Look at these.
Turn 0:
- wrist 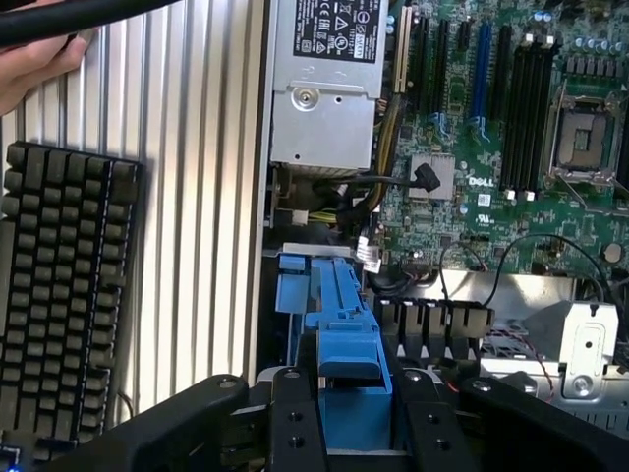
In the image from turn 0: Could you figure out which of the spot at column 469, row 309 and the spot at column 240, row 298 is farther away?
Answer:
spot at column 240, row 298
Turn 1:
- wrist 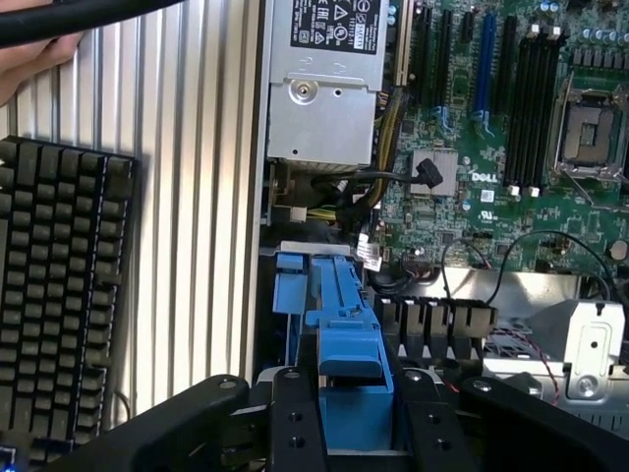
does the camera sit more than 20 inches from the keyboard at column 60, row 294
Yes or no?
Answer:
No
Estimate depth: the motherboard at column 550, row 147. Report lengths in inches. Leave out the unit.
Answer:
15.1
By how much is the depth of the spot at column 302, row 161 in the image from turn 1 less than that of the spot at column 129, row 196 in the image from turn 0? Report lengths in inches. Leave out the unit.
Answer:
5.3
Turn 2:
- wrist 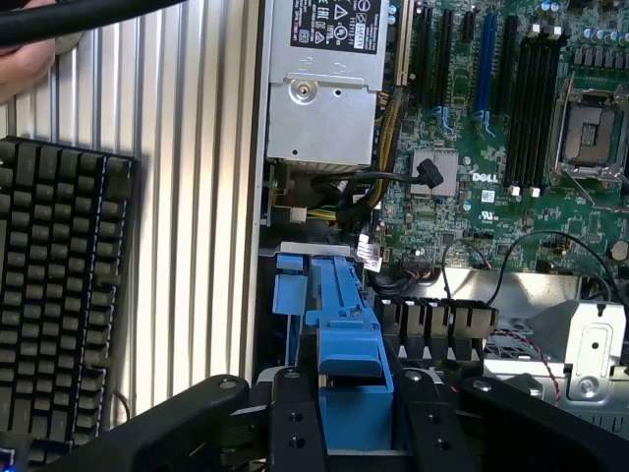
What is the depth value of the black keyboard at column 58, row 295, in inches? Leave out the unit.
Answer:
14.3
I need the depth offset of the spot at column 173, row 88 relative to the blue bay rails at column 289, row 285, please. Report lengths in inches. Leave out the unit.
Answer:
5.2
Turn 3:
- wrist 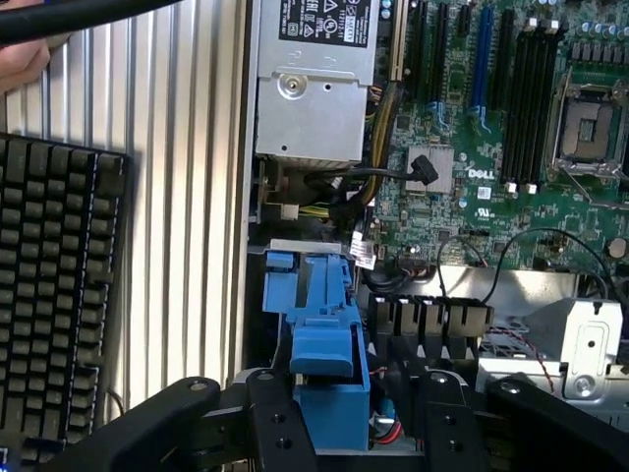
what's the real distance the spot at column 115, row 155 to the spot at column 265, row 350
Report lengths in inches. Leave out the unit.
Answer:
9.1
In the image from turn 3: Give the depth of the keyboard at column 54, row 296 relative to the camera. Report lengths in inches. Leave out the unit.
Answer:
14.4
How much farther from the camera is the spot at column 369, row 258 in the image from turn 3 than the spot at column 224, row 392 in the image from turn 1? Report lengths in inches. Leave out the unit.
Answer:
8.8
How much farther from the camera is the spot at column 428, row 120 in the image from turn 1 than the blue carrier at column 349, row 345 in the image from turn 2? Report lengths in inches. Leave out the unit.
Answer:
10.3
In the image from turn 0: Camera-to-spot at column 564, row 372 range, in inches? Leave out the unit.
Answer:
13.2
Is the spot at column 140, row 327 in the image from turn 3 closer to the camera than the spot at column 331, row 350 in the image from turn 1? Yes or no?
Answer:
No
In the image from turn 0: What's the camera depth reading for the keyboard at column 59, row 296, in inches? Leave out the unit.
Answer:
14.7
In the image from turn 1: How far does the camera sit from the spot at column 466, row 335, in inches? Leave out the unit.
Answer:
12.8
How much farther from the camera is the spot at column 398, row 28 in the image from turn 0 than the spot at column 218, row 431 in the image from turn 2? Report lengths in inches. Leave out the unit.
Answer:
10.5
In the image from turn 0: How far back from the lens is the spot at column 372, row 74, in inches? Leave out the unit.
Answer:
9.2
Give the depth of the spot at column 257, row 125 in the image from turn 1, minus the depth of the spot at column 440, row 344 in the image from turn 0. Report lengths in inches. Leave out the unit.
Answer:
-4.2
